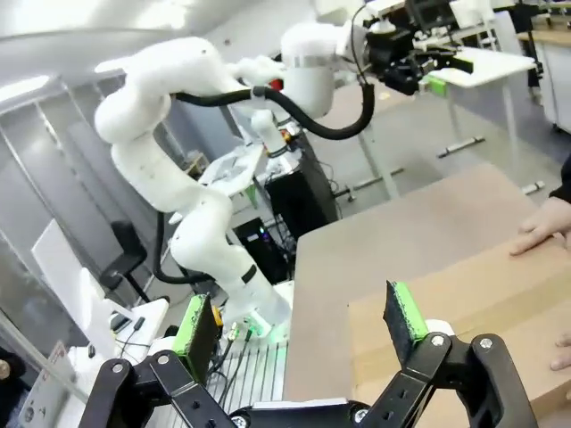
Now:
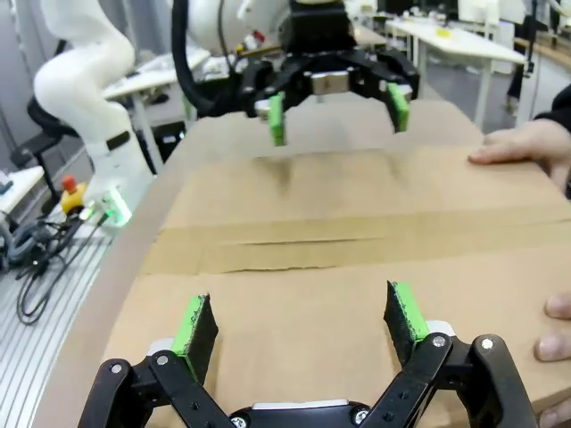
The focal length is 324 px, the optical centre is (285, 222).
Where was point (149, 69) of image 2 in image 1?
[214, 179]
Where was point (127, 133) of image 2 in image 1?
[253, 266]
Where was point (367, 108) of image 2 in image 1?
[428, 192]
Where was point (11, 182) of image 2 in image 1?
[142, 318]
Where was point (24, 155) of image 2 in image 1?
[114, 277]
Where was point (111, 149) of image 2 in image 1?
[246, 282]
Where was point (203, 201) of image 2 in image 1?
[371, 330]
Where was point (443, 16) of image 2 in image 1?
[445, 30]
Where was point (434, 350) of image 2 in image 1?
on the gripper
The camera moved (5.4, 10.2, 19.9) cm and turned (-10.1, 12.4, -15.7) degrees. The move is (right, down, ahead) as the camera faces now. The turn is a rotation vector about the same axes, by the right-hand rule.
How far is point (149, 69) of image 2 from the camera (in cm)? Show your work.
Same point in image 1: (214, 179)
Lens distortion: too large to triangulate
Depth ≈ 171.2 cm
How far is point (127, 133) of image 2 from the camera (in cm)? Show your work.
Same point in image 1: (253, 266)
Lens distortion: too large to triangulate
Depth ≈ 57.9 cm
